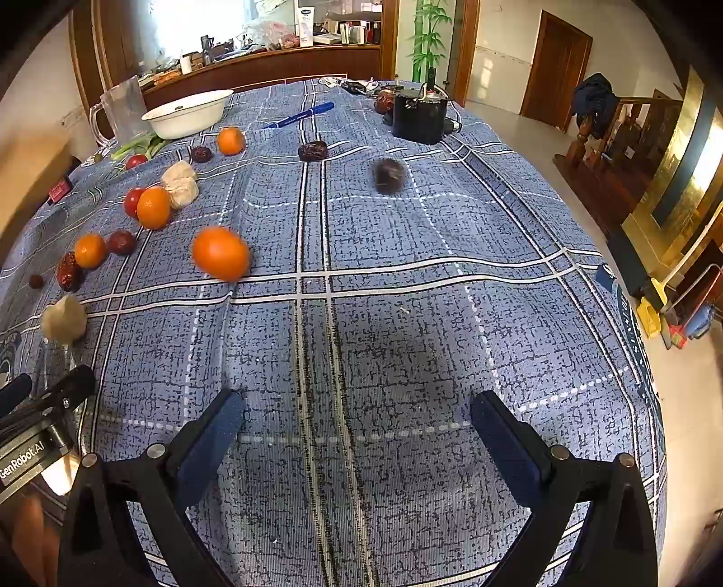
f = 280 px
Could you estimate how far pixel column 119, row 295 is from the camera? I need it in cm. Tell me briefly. In this image, the depth of pixel column 119, row 295 is roughly 14.4 centimeters.
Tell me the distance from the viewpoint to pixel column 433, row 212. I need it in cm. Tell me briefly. Measured from the camera, pixel column 433, row 212 is 18.1 centimeters away.
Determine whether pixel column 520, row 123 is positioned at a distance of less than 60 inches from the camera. no
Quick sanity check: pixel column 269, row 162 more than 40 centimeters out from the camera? no
